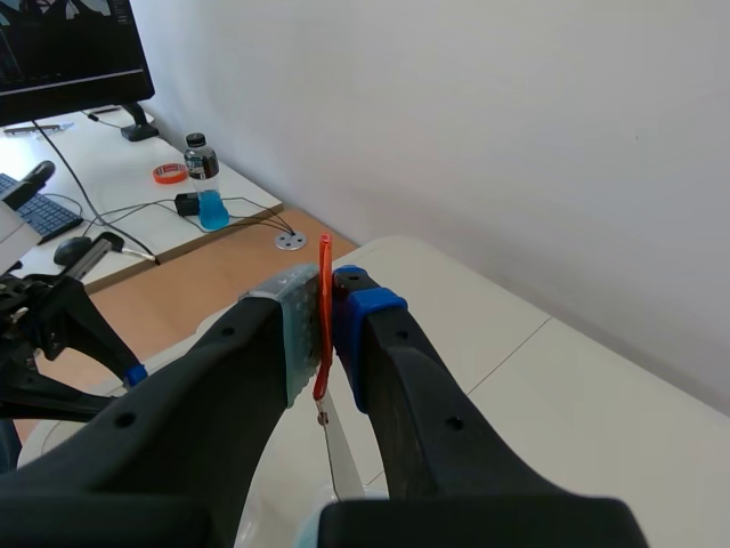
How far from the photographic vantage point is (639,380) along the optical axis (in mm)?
508

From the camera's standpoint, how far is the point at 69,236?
3.364ft

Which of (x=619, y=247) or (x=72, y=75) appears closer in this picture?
(x=619, y=247)

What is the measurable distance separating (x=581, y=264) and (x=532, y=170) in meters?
0.160

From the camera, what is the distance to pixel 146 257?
3.211 ft

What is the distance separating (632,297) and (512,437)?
327 mm

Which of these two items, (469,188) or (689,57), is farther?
(469,188)

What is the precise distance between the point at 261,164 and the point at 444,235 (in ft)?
2.000

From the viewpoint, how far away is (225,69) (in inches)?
44.41

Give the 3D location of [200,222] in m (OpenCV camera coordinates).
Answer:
(-0.419, -0.120, 1.089)

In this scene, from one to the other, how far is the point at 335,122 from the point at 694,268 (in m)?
0.677

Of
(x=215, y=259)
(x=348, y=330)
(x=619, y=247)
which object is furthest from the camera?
(x=215, y=259)

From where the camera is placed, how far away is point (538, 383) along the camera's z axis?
502 mm

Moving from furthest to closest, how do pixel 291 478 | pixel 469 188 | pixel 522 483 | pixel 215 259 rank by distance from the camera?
pixel 215 259
pixel 469 188
pixel 291 478
pixel 522 483

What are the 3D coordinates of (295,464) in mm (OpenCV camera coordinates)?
(-72, 184, 423)

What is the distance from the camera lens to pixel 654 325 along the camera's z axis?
634mm

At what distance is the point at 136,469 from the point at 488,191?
28.74 inches

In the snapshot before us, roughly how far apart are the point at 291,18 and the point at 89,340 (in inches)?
32.74

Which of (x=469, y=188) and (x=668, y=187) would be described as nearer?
(x=668, y=187)

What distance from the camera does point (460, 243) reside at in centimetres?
83.1

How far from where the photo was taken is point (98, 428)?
6.1cm

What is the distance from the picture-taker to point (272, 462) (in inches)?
16.63

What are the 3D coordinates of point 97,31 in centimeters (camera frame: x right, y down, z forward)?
(-71.0, -62.1, 114.0)
